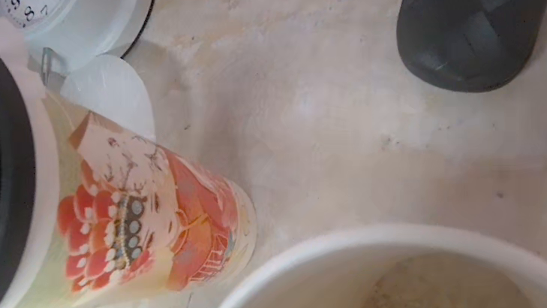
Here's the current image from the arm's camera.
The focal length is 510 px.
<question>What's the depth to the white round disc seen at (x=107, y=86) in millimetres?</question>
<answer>Approximately 349 mm</answer>
